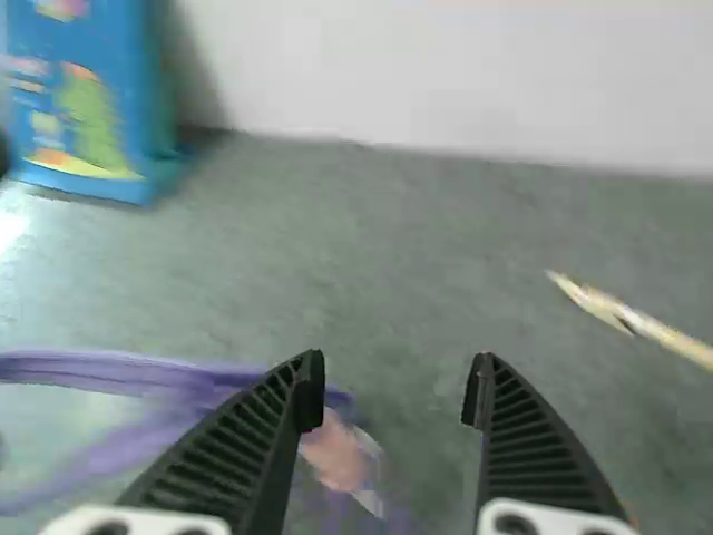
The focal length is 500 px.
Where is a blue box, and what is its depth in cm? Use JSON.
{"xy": [84, 100], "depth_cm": 47.3}
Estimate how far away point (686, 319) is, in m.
0.31
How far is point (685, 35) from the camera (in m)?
0.33
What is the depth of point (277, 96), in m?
0.51
